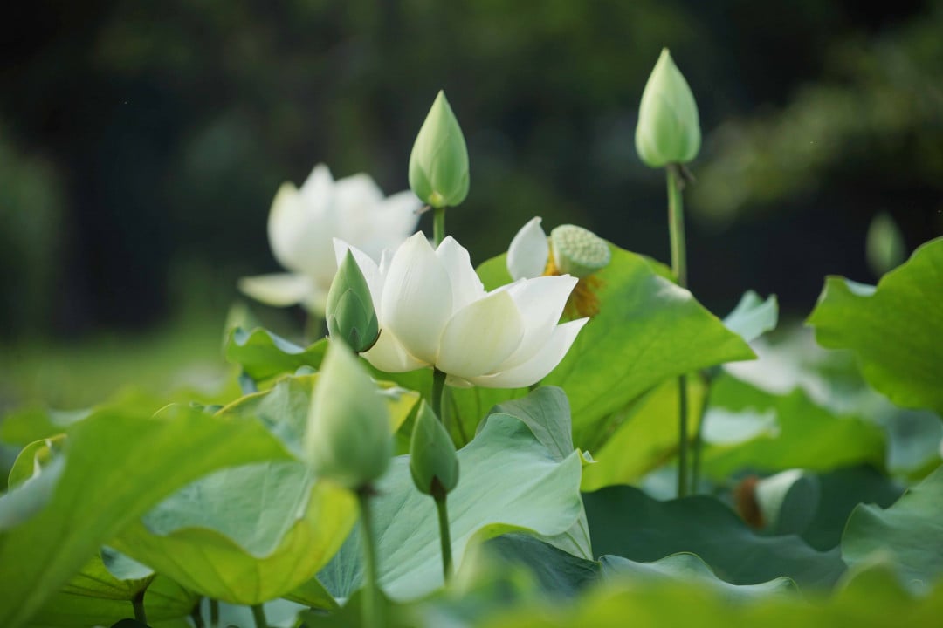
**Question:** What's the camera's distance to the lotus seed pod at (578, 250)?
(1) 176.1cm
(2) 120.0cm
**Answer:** (2) 120.0cm

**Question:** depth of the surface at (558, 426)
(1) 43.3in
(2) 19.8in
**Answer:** (1) 43.3in

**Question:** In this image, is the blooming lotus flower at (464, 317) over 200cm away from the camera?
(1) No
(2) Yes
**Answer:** (1) No

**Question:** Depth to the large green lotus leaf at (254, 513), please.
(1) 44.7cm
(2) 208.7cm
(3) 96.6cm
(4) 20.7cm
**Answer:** (3) 96.6cm

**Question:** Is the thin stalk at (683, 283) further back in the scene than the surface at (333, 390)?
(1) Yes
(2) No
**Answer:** (1) Yes

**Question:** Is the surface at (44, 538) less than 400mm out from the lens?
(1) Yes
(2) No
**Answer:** (2) No

